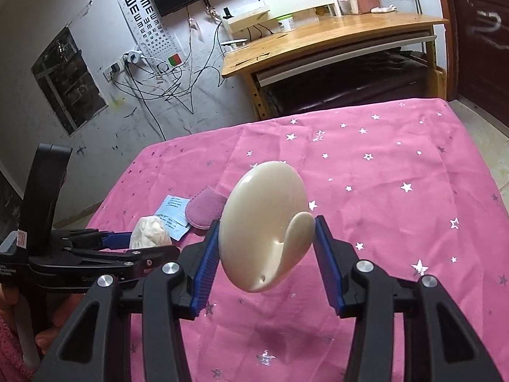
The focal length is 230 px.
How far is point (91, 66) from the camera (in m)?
1.147
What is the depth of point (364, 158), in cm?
22.0
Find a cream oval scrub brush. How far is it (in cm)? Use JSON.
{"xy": [261, 211], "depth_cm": 11.5}
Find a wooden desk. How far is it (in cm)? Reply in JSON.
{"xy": [332, 40], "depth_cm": 73.9}
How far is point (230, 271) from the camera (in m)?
0.104
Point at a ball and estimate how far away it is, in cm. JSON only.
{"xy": [151, 233], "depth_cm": 18.8}
